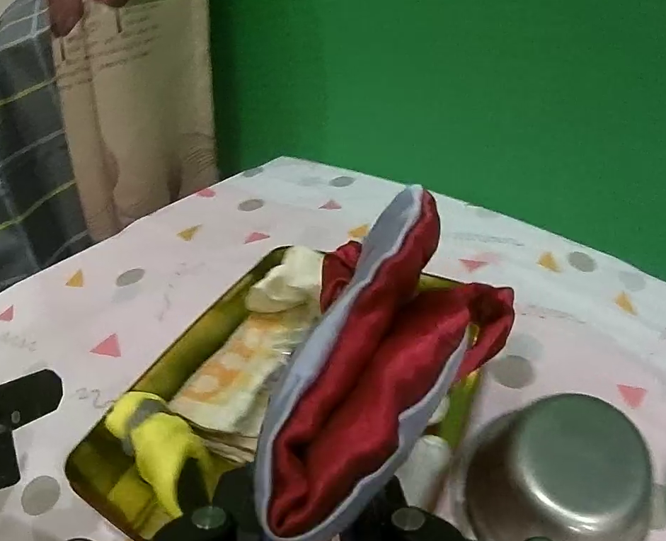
### Give me the range from the camera to the yellow cloth located at 158,437. (in metres) Round it.
0.19 metres

### Compare the steel bowl located at 562,480 with the point at 155,418: which one is closer to the camera?
the steel bowl located at 562,480

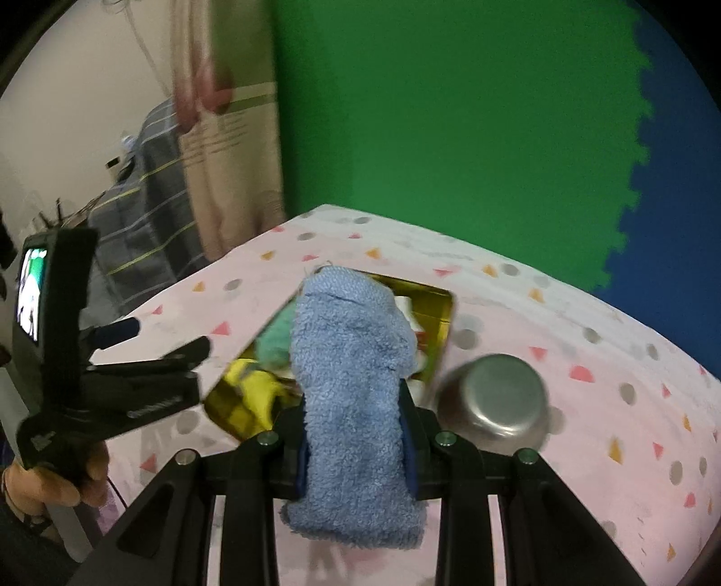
### Give me the range from the camera to the upturned steel bowl located at 495,401. (in metres) Round it.
0.20 metres

### Compare the blue fluffy sock located at 351,360 with the gold tray located at 444,311: which one is closer to the camera?
the blue fluffy sock

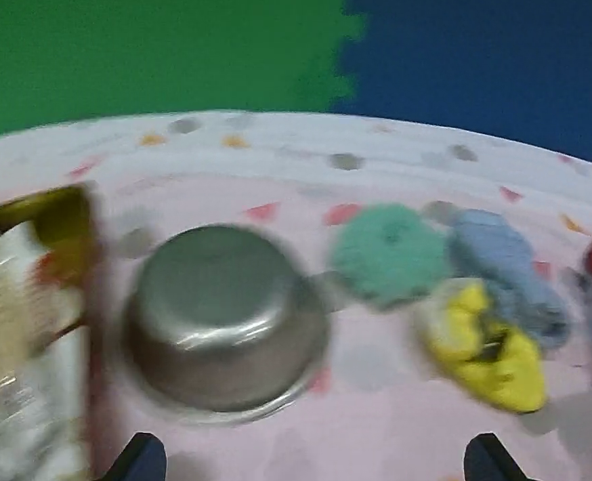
### Give me the range from the camera to the point at 220,173. (in metres) Round it.
0.36 metres

### Compare the point at 40,360 with the point at 265,35: which one is closer to the camera?
the point at 40,360

